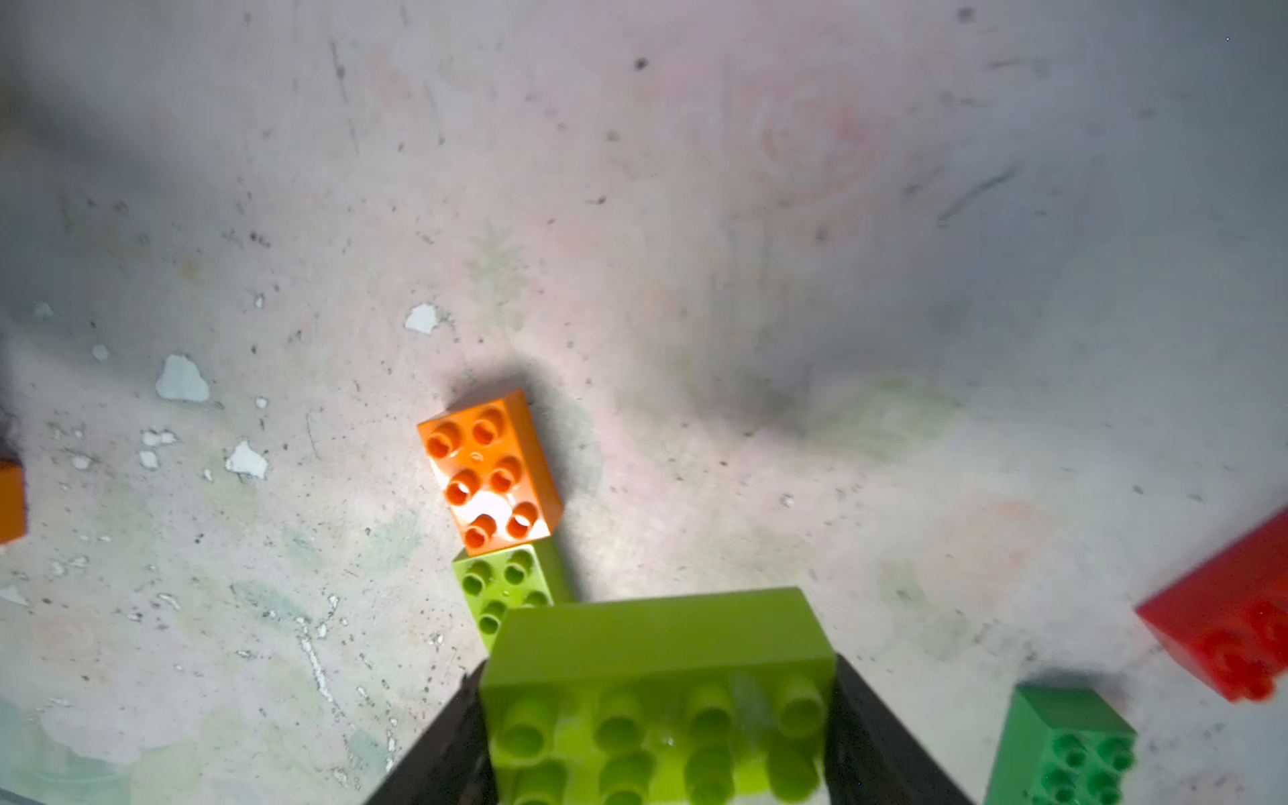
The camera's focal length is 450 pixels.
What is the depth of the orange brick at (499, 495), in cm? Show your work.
Real size ≈ 4.7 cm
Edge pixels: (469, 408), (517, 544)
Size in the image = √((517 - 469)² + (544 - 408)²) = 144 px
Depth = focal length · real size / size in the image = 450 · 4.7 / 144 = 14.7 cm
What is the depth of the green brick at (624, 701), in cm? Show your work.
Real size ≈ 5.5 cm
Edge pixels: (484, 708), (830, 693)
Size in the image = √((830 - 484)² + (708 - 693)²) = 346 px
Depth = focal length · real size / size in the image = 450 · 5.5 / 346 = 7.2 cm
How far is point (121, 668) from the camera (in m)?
0.211
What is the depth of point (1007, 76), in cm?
13.7
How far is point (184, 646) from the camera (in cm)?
20.6
